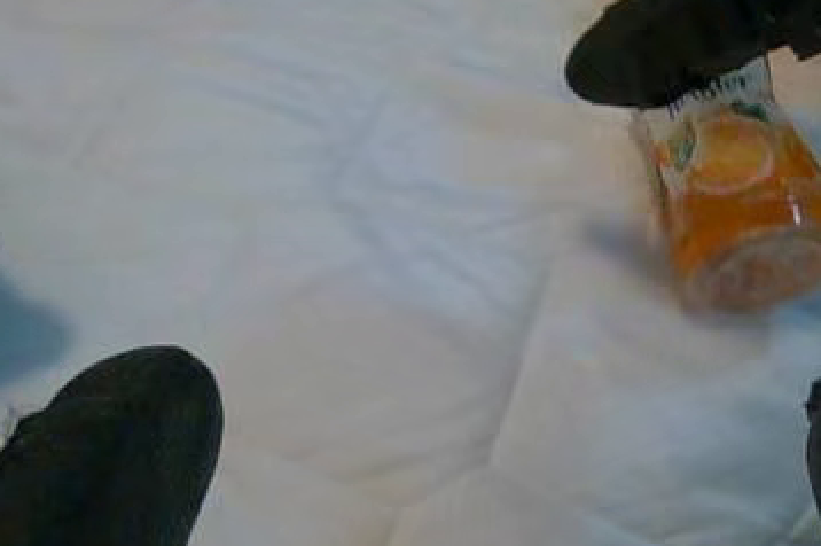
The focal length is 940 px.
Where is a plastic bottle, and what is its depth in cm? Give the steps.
Pixel: (751, 207)
Edge pixels: (664, 230), (817, 161)
Apparent span = √((817 - 664)² + (230 - 161)²) = 168 px
Real span ≈ 5.2 cm
Depth = focal length · real span / apparent span = 940 · 5.2 / 168 = 29.1 cm
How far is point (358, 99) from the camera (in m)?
0.392
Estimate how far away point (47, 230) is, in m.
0.363
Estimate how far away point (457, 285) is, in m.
0.336
